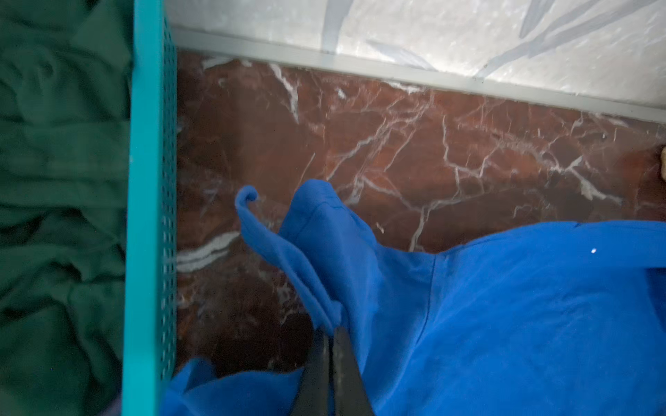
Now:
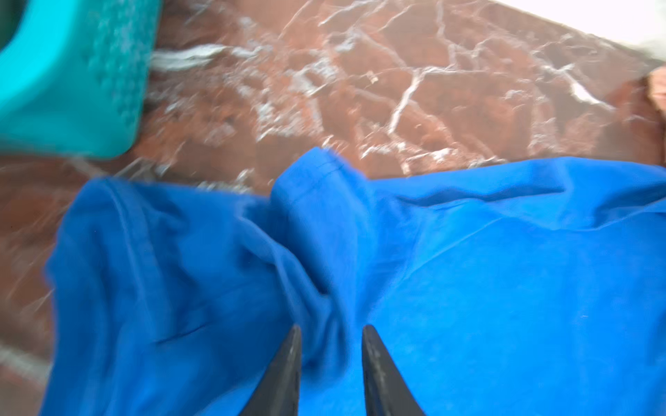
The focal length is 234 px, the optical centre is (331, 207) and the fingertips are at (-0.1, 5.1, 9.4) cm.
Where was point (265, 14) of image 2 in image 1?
[272, 183]
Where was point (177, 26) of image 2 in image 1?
[194, 221]
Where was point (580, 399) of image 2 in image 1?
out of view
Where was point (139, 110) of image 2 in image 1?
[174, 322]
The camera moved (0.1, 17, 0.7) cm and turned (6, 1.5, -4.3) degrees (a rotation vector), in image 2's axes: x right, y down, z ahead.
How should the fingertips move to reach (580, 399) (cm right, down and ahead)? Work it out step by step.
Same point in image 1: out of view, so can't triangulate
Depth ≈ 19.5 cm
Right of the camera ≈ 20.9 cm
Down from the camera ≈ 15.1 cm
From the fingertips = (right, down, depth) - fingertips = (20.9, 15.1, 19.5) - (-0.1, 5.1, 9.4) = (21.0, 10.0, 10.1) cm
Is that point where the fingertips would close? no
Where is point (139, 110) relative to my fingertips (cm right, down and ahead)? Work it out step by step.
Same point in image 1: (174, 322)
Lens distortion: small
With the camera's turn undone = (174, 322) rotated by (-6, -1.5, 4.3) degrees = (146, 343)
Shift in y = 343 - 110 = 233 px
Pixels from centre = 343 - 207 = 136 px
Depth = (focal length · move down - pixels from centre · move ahead) / shift = (234 · 17 - 136 · 0.7) / 233 = (3978 - 95.2) / 233 = 3882.8 / 233 = 16.7 cm
Right of the camera ≈ -13.8 cm
Down from the camera ≈ -6.5 cm
From the fingertips = (right, down, depth) - fingertips = (-13.8, -6.5, 16.7) - (-0.1, 5.1, 9.4) = (-13.7, -11.6, 7.3) cm
Is that point where the fingertips would close? no
